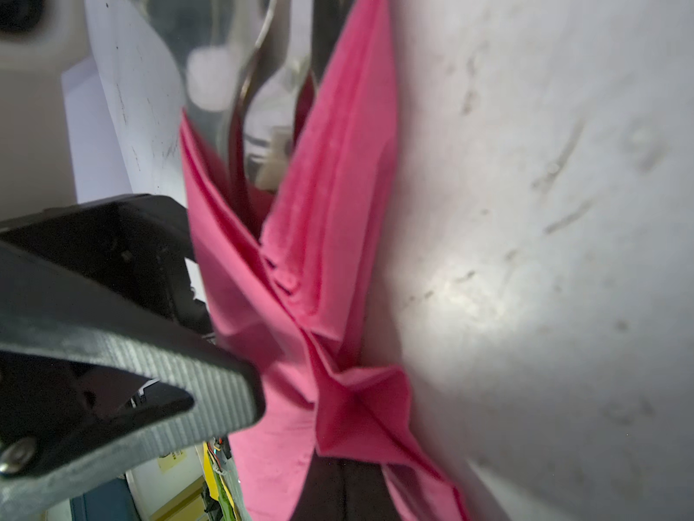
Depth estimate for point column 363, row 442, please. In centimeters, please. 7.4
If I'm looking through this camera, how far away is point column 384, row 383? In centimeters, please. 7.9
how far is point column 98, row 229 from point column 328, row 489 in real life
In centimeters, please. 10.9
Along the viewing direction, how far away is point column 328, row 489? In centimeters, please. 6.3
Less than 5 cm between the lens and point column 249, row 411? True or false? False.
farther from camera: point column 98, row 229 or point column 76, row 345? point column 98, row 229
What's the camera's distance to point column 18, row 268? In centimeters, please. 6.5
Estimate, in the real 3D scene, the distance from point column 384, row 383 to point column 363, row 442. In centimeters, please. 1.4
